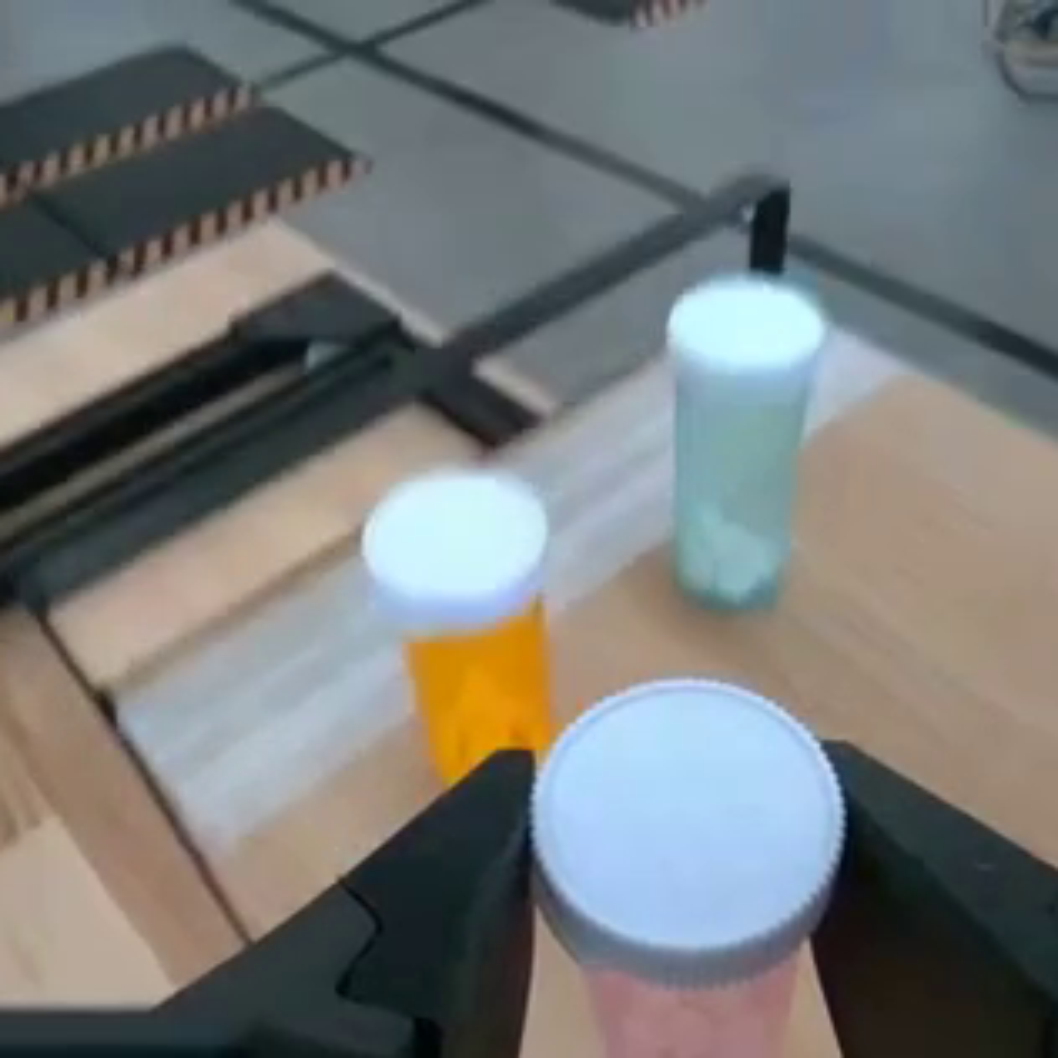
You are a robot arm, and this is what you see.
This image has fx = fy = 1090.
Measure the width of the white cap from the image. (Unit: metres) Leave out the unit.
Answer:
0.025
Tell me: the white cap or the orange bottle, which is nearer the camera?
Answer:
white cap
